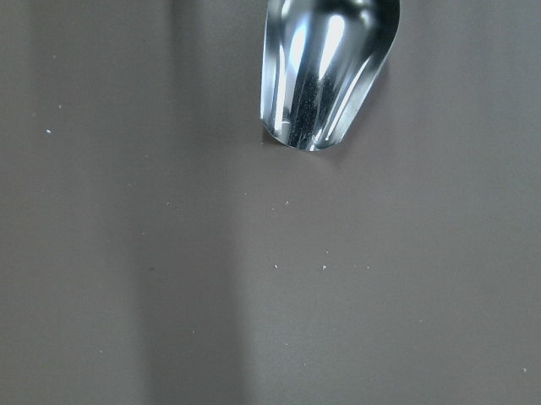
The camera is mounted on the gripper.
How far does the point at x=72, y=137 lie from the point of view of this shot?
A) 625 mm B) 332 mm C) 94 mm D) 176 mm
B)
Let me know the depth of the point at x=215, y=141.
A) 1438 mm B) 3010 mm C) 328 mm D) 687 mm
C)
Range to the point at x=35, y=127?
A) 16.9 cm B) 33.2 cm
B)
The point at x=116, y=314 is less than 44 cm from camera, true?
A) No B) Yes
B)
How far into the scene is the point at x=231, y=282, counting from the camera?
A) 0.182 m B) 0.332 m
B)
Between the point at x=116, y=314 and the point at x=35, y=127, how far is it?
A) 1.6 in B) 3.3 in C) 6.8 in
C)
